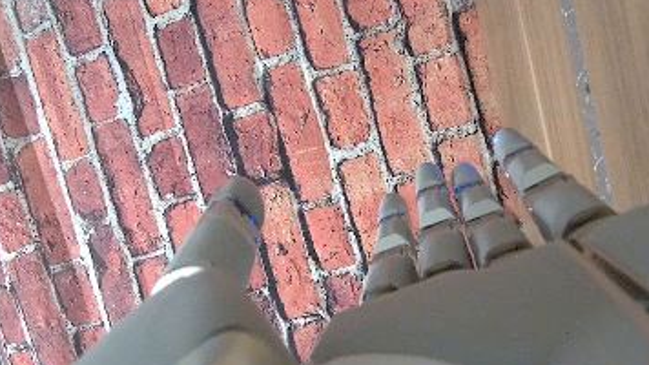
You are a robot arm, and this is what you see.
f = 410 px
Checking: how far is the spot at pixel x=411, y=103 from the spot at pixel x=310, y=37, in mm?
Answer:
158 millimetres
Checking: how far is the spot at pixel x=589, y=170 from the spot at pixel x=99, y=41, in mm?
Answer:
637 millimetres
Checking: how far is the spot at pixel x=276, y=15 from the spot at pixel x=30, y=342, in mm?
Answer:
596 millimetres
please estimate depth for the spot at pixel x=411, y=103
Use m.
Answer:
0.534 metres
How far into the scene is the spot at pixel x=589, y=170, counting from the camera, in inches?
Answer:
10.9 inches
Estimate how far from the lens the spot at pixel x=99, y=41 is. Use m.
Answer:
0.612 metres
